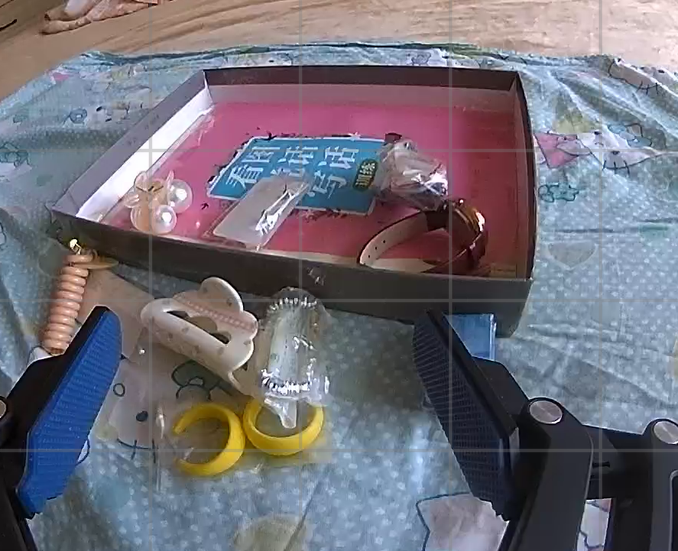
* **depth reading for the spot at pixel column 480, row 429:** 0.09 m
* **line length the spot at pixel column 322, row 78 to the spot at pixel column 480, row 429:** 0.37 m
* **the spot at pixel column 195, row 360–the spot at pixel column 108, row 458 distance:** 0.07 m
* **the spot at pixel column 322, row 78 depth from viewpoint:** 0.39 m
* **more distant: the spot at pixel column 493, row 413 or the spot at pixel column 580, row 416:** the spot at pixel column 580, row 416
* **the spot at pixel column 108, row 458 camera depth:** 0.20 m
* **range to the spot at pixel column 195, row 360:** 0.22 m
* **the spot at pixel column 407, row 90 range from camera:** 0.38 m
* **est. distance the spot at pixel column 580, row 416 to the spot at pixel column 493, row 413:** 0.14 m
